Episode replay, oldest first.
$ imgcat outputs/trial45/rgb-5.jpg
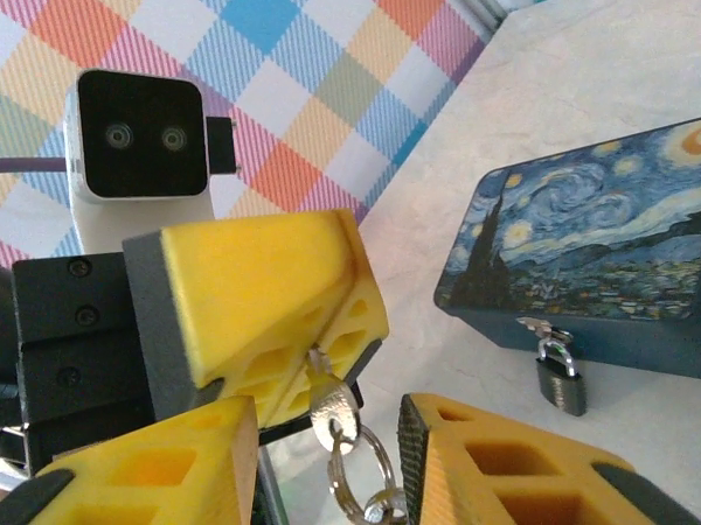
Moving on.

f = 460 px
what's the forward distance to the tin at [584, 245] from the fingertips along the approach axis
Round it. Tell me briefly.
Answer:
17 centimetres forward.
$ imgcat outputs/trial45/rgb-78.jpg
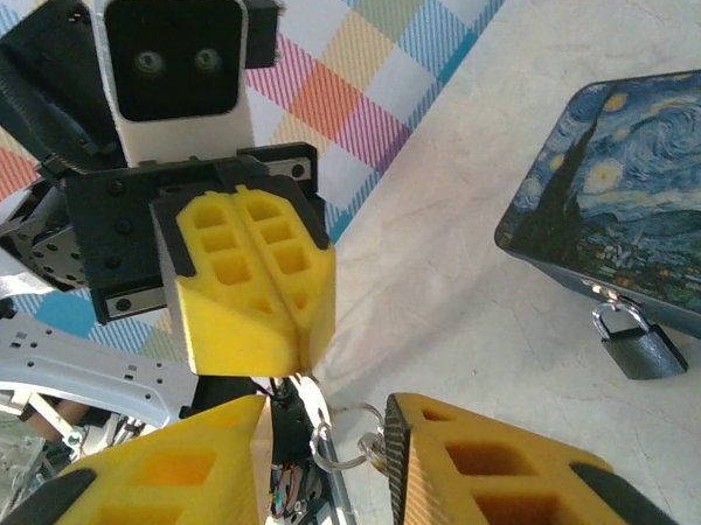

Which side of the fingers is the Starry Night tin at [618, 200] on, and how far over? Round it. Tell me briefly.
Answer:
16 centimetres right, approximately.
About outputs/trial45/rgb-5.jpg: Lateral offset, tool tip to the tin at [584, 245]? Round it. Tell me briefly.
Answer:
15 centimetres right, roughly.
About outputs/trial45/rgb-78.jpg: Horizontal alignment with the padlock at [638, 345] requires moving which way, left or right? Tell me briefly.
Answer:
Easy: right.
